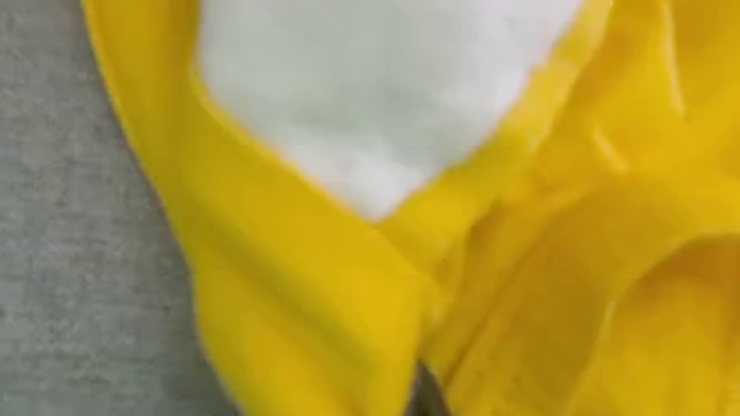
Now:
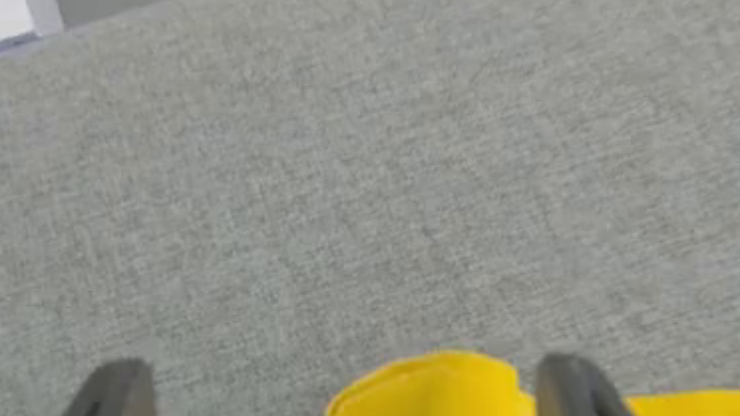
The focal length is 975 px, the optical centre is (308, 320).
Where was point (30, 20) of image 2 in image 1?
out of view
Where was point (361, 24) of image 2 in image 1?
out of view
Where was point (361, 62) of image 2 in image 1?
out of view
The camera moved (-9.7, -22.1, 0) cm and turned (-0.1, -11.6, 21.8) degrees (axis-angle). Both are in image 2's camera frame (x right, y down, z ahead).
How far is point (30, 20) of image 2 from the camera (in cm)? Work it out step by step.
Match in image 1: out of view, so can't triangulate
Depth by eye ≈ 45.4 cm
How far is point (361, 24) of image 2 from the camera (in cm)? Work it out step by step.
Match in image 1: out of view, so can't triangulate
Depth by eye ≈ 20.3 cm
